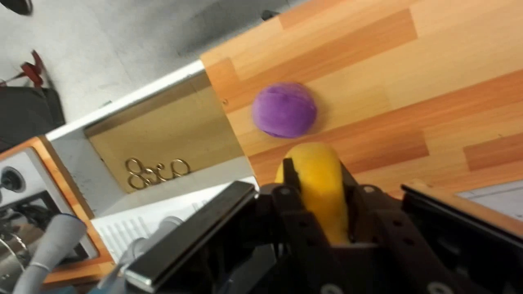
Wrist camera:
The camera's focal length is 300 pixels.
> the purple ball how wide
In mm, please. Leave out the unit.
67
